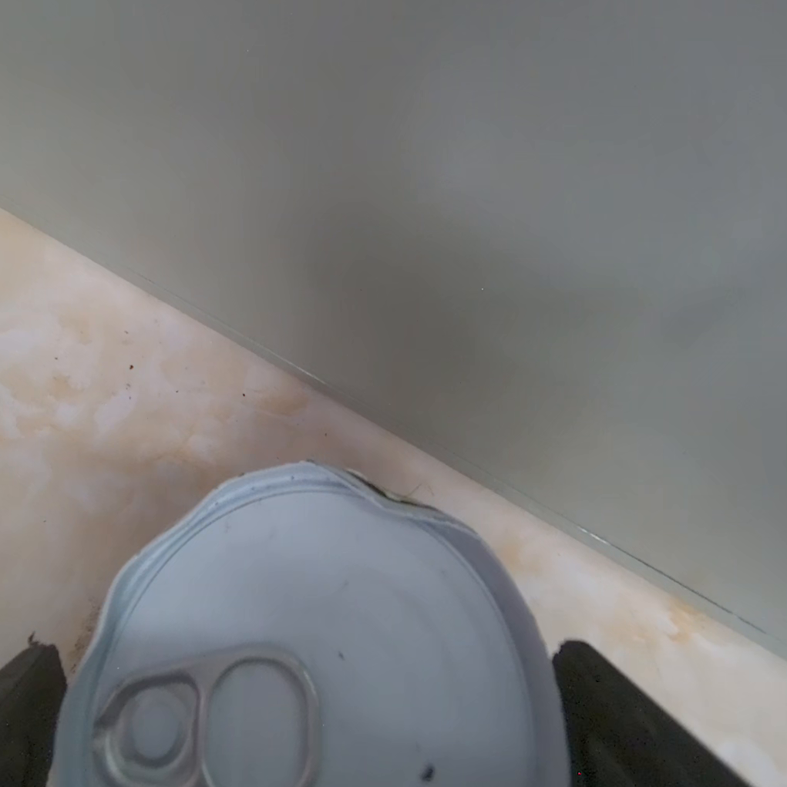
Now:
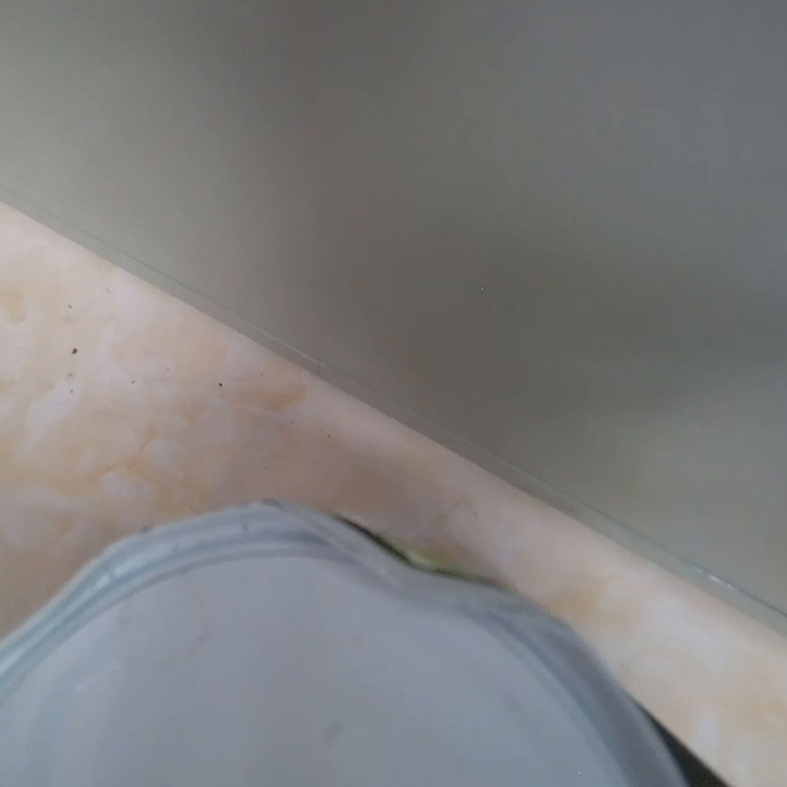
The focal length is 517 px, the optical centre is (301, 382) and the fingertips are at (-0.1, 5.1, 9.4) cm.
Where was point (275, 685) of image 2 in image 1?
[309, 557]
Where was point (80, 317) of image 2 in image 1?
[134, 341]
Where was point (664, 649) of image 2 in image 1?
[563, 589]
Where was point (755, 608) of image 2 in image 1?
[623, 559]
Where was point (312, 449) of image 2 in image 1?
[313, 444]
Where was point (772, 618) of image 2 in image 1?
[635, 566]
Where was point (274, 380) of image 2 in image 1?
[285, 392]
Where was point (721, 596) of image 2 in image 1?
[604, 552]
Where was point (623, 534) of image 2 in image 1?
[537, 508]
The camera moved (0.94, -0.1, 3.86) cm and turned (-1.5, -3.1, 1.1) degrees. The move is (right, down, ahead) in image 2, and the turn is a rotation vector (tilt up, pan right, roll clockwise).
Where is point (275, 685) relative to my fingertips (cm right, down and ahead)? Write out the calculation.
In image 1: (309, 557)
Lens distortion: small
With the camera's turn undone = (309, 557) rotated by (1.5, 3.1, -1.1) degrees = (340, 542)
Parallax in y = 542 − 685 = -143 px
Pixels from centre = 542 − 382 = 160 px
Depth = (focal length × move down − pixels from centre × move ahead) ÷ parallax = (517 × (-0.1) − 160 × 3.86) ÷ (-143) = (-51.7 − 617.6) ÷ (-143) = -669.3 ÷ (-143) = 4.7 cm
Right of the camera ≈ -0.2 cm
Down from the camera ≈ 2.6 cm
From the fingertips = (right, down, depth) − fingertips = (-0.2, 2.6, 4.7) − (-0.1, 5.1, 9.4) = (-0.1, -2.5, -4.7) cm
Would the fingertips close on that exact spot? no
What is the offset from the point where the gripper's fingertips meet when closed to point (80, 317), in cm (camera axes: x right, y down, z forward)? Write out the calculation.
In image 1: (134, 341)
Lens distortion: small
With the camera's turn undone = (134, 341) rotated by (1.5, 3.1, -1.1) degrees = (163, 331)
Parallax in x = 163 − 80 = 83 px
Pixels from centre = 163 − 301 = -138 px
Depth = (focal length × move right − pixels from centre × move ahead) ÷ parallax = (517 × 0.94 − (-138) × 3.86) ÷ 83 = (485.98 − (-532.68)) ÷ 83 = 1018.66 ÷ 83 = 12.3 cm
Right of the camera ≈ -5.3 cm
Down from the camera ≈ -1.4 cm
From the fingertips = (right, down, depth) − fingertips = (-5.3, -1.4, 12.3) − (-0.1, 5.1, 9.4) = (-5.2, -6.5, 2.9) cm
Would the fingertips close on that exact spot? no
